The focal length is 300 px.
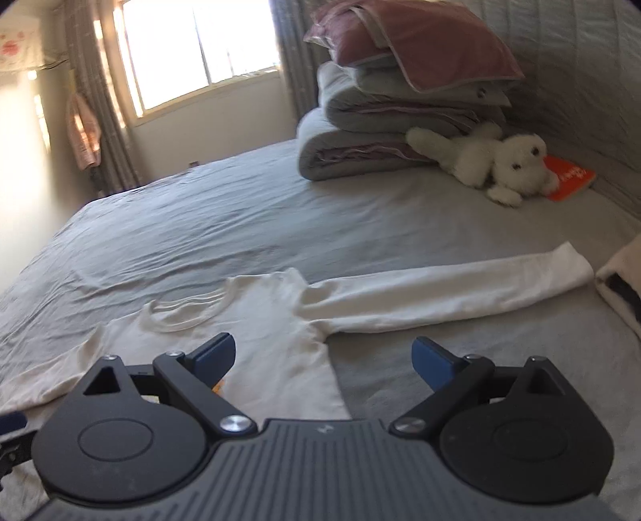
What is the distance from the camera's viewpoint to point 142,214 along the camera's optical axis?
2.913 feet

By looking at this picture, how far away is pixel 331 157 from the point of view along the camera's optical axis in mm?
714

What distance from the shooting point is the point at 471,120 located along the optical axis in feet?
2.10

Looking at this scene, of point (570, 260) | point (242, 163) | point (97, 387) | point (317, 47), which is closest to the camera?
point (97, 387)

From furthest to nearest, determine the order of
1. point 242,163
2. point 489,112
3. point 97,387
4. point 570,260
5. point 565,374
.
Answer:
point 242,163
point 489,112
point 570,260
point 565,374
point 97,387

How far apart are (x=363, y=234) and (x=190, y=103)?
232.7 centimetres

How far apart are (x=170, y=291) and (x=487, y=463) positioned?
18.92 inches

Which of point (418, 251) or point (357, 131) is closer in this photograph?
point (418, 251)

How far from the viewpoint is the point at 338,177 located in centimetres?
71.6

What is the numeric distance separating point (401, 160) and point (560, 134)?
43.7cm

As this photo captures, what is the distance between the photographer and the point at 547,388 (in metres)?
0.07

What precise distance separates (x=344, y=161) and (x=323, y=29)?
1.420ft

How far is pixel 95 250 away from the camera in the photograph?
2.336 feet

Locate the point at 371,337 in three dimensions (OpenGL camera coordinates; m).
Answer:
(0.048, -0.070, -0.286)

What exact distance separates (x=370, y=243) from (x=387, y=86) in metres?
0.37

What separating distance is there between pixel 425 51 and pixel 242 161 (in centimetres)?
93.2

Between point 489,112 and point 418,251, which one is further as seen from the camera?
point 489,112

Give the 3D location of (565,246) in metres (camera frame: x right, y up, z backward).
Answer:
(0.326, 0.027, -0.303)

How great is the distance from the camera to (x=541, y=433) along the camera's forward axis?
44mm

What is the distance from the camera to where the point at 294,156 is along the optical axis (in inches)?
40.97

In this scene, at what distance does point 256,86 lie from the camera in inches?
80.25

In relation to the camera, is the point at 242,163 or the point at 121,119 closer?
the point at 242,163

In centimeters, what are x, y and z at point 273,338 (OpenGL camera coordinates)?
(-5.1, -7.5, -30.2)
